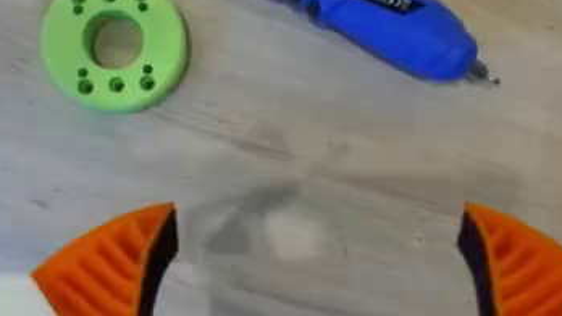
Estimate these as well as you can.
the point at (x=401, y=45) depth value - 15 in
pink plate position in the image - no pink plate in this image
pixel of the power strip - not visible
distance from camera to the point at (x=123, y=74) - 15 in
screwdriver pixel - (x=385, y=16)
